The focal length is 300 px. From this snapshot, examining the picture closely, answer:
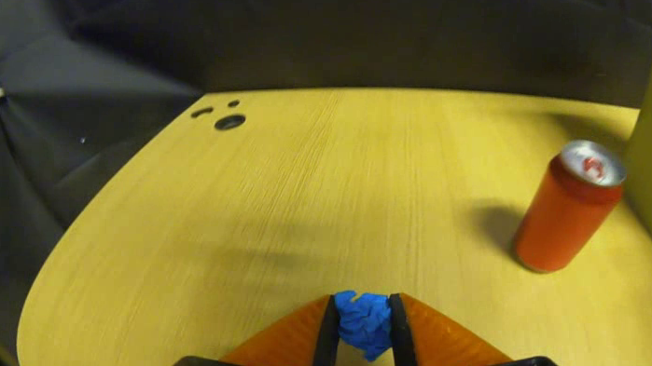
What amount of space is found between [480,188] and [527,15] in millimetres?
319

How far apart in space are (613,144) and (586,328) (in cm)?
38.3

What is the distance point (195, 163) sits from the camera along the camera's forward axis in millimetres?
391

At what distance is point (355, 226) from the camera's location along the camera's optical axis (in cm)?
27.4

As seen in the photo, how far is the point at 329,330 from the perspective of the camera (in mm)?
111

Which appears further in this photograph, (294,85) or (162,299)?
(294,85)

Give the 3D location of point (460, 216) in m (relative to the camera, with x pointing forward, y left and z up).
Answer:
(0.266, -0.126, -0.038)

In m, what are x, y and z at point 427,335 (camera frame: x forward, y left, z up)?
(0.099, -0.037, -0.069)

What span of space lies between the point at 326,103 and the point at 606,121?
54.2cm

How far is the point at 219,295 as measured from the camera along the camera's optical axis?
0.736 feet

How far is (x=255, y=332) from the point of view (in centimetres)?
19.6

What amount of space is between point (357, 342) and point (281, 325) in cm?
3.7

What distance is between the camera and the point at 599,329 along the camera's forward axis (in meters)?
0.132

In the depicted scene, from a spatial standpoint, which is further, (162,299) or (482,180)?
(482,180)

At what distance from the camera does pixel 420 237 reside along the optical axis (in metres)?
0.254

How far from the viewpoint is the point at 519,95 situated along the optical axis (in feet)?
1.458

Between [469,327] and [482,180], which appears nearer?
[469,327]
